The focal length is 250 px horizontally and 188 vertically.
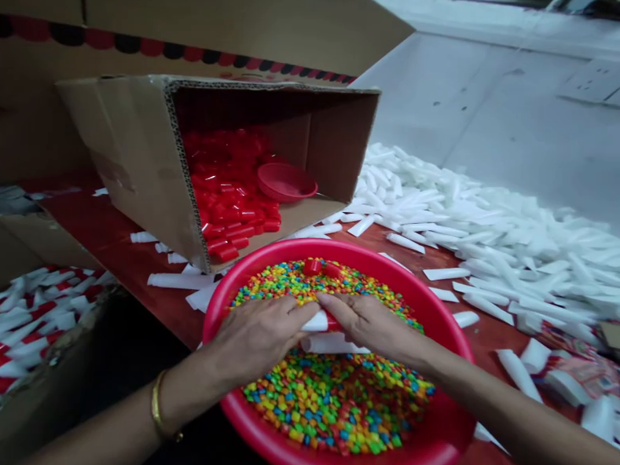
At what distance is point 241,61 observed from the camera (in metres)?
0.443

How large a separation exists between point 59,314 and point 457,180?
1191mm

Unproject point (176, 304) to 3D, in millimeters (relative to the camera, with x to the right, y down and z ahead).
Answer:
(-211, 148, 380)

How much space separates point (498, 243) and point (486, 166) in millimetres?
356

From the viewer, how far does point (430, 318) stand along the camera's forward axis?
0.407 metres

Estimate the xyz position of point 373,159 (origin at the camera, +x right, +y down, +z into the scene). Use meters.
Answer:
(0.208, -0.325, 0.825)

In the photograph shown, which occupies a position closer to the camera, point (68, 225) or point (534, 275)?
point (68, 225)

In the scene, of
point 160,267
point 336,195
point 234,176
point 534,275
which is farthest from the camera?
point 534,275

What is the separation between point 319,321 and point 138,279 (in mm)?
311

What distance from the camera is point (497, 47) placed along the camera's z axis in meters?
0.603

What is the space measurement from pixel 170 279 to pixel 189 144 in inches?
13.90

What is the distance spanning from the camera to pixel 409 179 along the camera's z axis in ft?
2.757

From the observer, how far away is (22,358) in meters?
0.451

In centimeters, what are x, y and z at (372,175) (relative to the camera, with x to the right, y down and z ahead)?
(19.6, -24.3, 79.5)

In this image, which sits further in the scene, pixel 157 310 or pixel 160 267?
pixel 160 267

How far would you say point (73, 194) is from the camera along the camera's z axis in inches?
19.37

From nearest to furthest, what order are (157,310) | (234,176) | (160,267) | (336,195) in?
1. (157,310)
2. (160,267)
3. (234,176)
4. (336,195)

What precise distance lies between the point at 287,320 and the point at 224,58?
1.948ft

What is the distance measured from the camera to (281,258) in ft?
1.369

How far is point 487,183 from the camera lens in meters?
0.870

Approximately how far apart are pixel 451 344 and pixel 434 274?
28.3cm

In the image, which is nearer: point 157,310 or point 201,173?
point 157,310

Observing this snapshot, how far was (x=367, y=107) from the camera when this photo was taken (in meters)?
0.428
